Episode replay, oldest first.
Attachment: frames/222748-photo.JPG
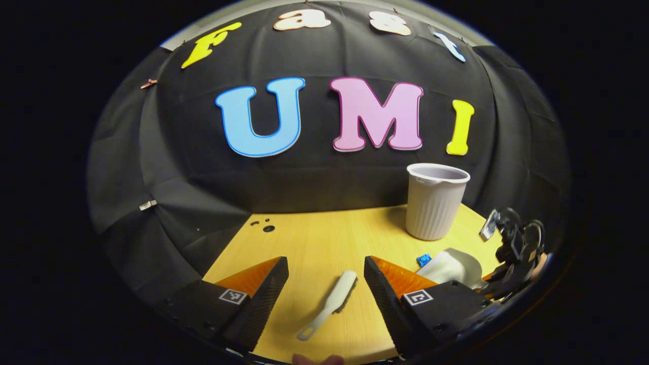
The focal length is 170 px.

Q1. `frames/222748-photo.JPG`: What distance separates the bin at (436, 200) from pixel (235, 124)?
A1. 0.661 metres

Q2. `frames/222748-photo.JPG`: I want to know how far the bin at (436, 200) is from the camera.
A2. 0.370 metres

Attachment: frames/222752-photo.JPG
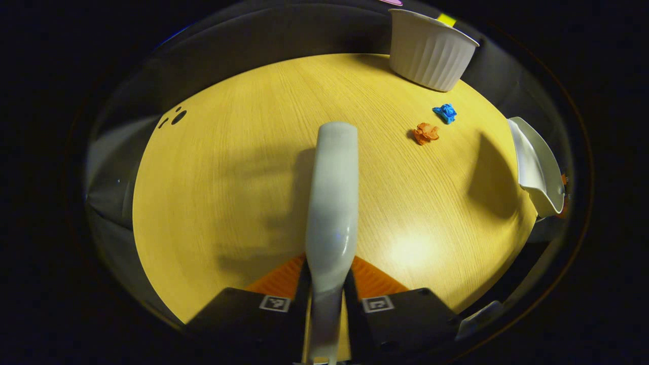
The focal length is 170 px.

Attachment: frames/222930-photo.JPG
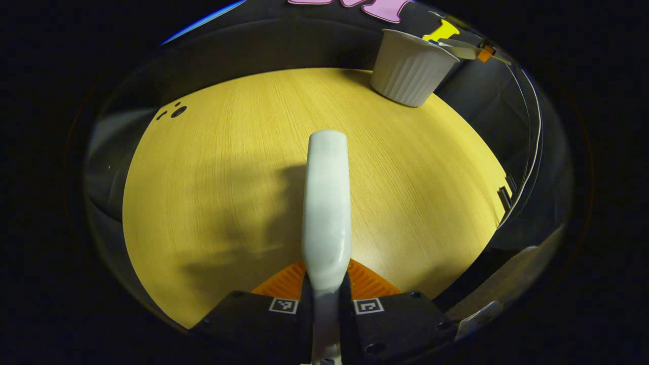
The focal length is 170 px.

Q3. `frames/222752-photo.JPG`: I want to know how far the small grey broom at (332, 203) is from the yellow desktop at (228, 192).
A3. 0.162 metres

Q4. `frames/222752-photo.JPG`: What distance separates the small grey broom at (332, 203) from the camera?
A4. 0.105 metres

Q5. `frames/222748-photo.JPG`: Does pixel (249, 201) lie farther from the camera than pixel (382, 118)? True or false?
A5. true

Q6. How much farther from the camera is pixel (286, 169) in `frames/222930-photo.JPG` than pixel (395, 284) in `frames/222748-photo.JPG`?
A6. 0.136 metres

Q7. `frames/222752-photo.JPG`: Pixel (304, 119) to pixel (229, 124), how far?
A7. 0.138 metres

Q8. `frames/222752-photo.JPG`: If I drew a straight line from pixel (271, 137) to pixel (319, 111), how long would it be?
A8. 0.094 metres

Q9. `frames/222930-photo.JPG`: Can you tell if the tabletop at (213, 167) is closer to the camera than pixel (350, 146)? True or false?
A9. true

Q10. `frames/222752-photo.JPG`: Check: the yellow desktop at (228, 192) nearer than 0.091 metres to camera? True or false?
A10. false

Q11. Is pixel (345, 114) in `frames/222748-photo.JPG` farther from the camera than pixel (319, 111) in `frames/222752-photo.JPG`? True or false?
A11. true

